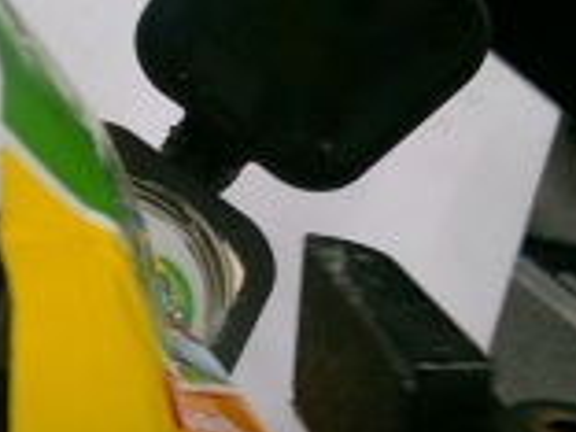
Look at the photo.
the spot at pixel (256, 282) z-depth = 226 mm
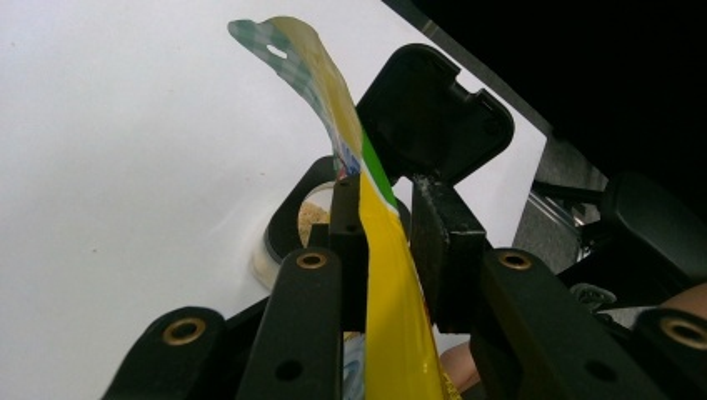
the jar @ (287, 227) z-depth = 194 mm
